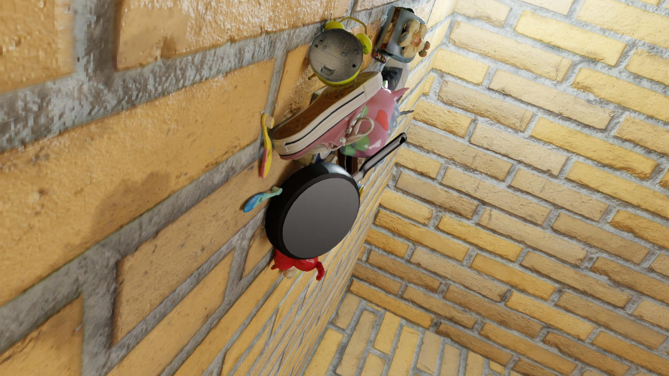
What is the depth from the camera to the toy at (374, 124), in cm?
107.2
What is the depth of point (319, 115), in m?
0.735
